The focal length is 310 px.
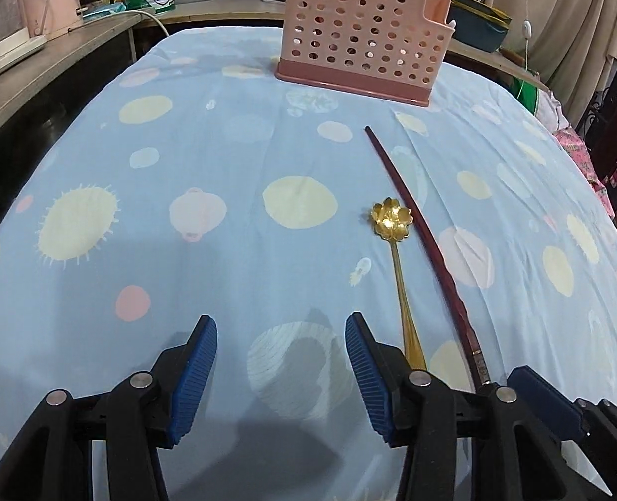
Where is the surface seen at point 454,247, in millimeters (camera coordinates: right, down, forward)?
(96, -2, 186)

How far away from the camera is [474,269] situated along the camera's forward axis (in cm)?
17.8

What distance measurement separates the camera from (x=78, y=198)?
0.16 m

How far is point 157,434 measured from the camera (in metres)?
0.06

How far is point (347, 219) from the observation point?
0.18 meters

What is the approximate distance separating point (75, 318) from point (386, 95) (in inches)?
13.58

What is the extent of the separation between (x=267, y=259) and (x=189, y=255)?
0.137ft

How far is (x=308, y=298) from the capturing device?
151mm

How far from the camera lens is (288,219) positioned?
178 mm

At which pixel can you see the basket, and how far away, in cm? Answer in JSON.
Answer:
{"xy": [359, 37], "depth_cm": 25.3}

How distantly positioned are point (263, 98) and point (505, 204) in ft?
0.78

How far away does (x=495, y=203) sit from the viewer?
22.2cm

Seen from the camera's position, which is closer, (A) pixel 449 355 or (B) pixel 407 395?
(B) pixel 407 395

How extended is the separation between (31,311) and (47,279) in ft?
0.07

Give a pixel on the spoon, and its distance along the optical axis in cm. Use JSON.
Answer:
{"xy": [398, 275], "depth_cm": 16.7}

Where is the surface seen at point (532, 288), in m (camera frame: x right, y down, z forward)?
(0.162, 0.028, 0.176)

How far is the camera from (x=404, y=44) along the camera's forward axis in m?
0.26

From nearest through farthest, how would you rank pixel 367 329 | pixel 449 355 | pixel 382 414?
pixel 382 414
pixel 367 329
pixel 449 355

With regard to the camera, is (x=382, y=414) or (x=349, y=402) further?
(x=349, y=402)
